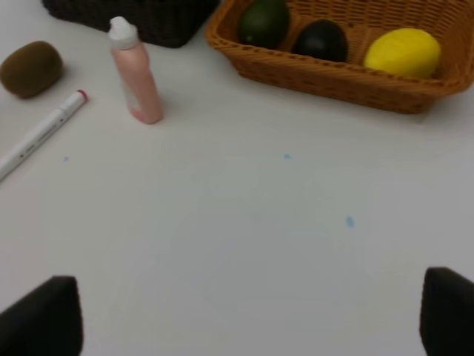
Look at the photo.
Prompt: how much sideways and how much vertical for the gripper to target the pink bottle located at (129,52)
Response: left 11.3 cm / up 2.0 cm

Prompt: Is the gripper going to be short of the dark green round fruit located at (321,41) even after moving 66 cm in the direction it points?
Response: no

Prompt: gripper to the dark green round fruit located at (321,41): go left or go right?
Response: right

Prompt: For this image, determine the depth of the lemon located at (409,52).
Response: roughly 46.7 cm

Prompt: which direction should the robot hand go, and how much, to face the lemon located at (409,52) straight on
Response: right 17.6 cm / up 1.9 cm

